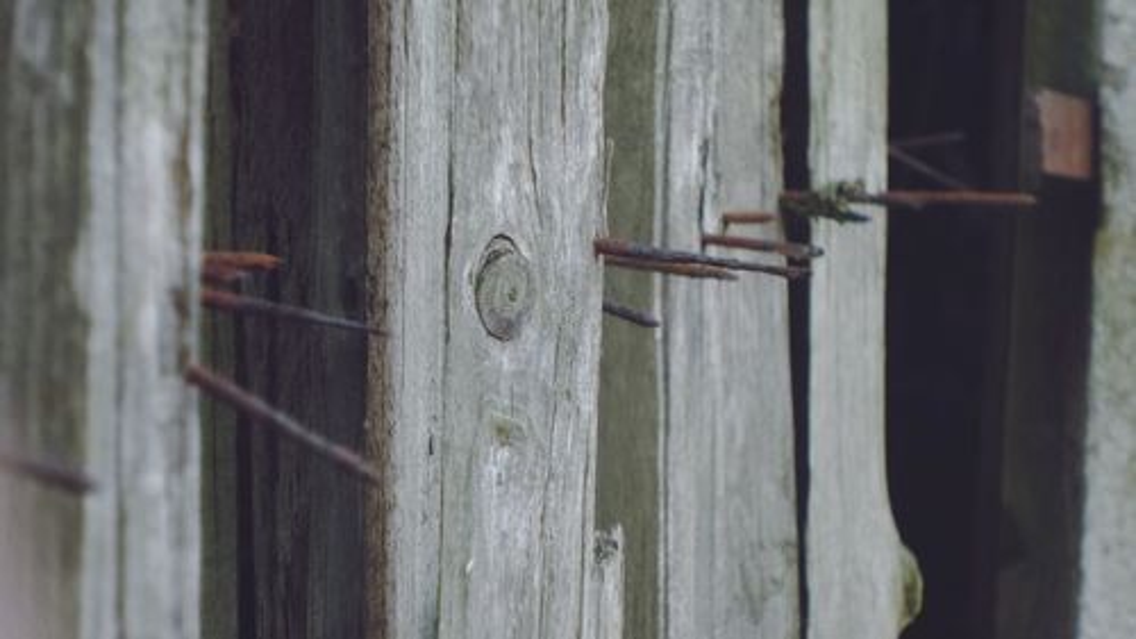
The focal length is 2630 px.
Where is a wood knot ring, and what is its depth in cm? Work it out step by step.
Location: (503, 289)
Endpoints: (503, 235), (505, 339)
Apparent size = sqrt((505 - 503)^2 + (339 - 235)^2) = 104 px
Real size: about 2.8 cm
Distance from the camera = focal length * real size / apparent size = 2630 * 2.8 / 104 = 70.8 cm
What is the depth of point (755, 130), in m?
0.889
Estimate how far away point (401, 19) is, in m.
0.668
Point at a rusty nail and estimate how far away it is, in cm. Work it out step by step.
Location: (278, 421)
Endpoints: (187, 369), (380, 480)
Apparent size = sqrt((380 - 187)^2 + (480 - 369)^2) = 223 px
Real size: about 4.4 cm
Distance from the camera = focal length * real size / apparent size = 2630 * 4.4 / 223 = 51.9 cm
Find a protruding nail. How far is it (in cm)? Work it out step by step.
Location: (689, 258)
Endpoints: (594, 244), (807, 274)
Apparent size = sqrt((807 - 594)^2 + (274 - 244)^2) = 215 px
Real size: about 6.0 cm
Distance from the camera = focal length * real size / apparent size = 2630 * 6.0 / 215 = 73.4 cm
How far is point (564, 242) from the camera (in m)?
0.721
